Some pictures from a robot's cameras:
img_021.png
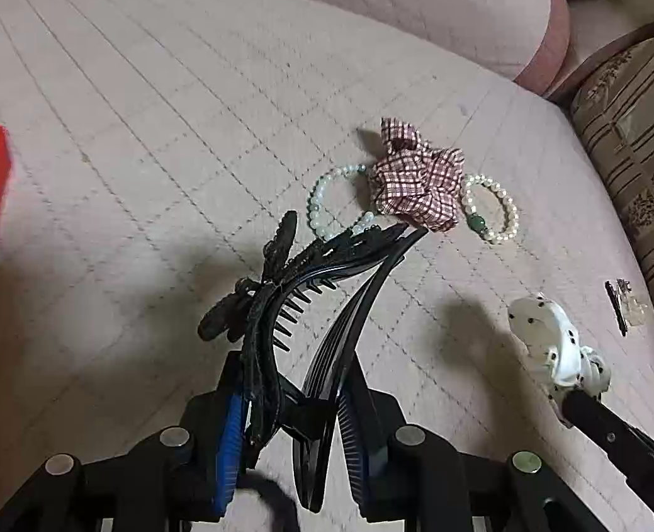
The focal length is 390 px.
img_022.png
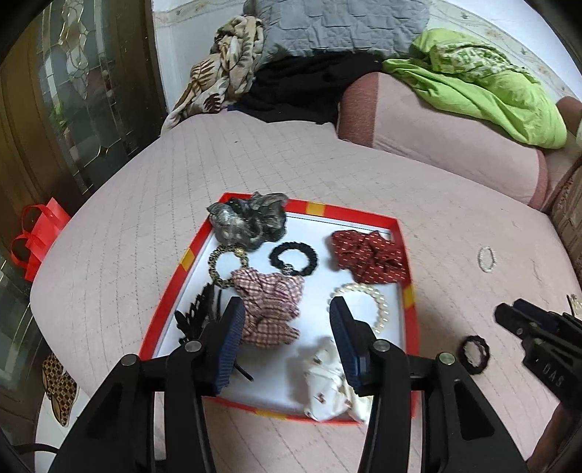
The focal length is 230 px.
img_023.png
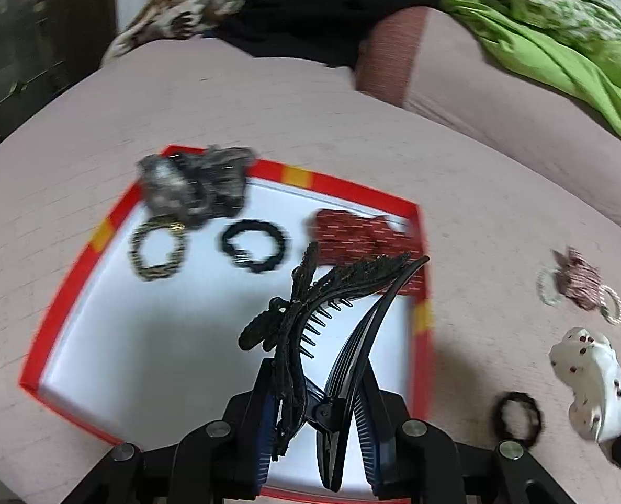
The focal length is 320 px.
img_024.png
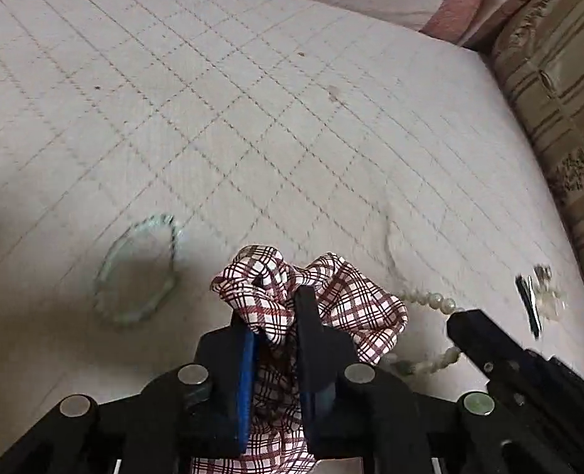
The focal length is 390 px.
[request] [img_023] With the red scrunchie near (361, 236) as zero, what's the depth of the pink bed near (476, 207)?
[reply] ~11.2 cm.
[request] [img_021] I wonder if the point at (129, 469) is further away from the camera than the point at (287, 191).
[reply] No.
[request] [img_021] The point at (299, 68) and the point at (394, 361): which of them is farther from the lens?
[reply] The point at (299, 68).
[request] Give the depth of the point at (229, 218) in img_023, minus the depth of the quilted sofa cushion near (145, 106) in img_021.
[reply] 6.2 cm.
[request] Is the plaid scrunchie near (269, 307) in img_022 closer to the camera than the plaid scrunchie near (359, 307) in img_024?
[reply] No.
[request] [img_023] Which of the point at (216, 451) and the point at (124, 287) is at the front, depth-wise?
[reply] The point at (216, 451).
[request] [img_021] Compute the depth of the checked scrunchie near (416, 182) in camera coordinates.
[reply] ~24.4 cm.
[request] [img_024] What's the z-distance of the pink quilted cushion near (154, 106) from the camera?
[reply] ~25.2 cm.
